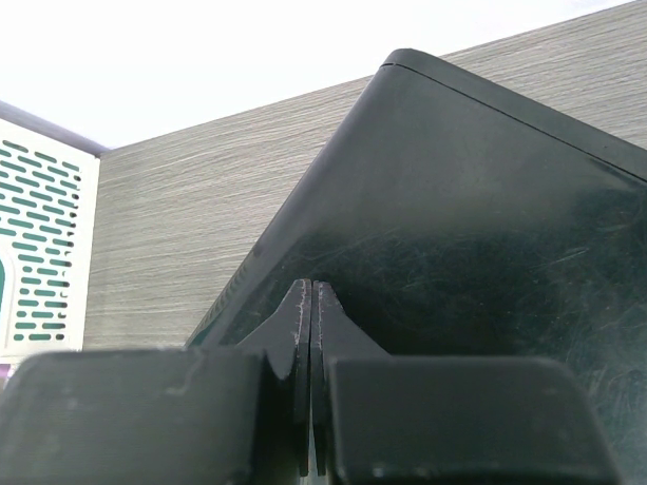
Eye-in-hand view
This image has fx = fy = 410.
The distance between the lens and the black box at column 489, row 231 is 13 centimetres.
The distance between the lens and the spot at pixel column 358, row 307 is 14 centimetres.
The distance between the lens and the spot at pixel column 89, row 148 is 50 centimetres.
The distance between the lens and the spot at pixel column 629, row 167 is 12 centimetres.
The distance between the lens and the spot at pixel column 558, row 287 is 12 centimetres.
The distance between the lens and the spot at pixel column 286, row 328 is 10 centimetres.
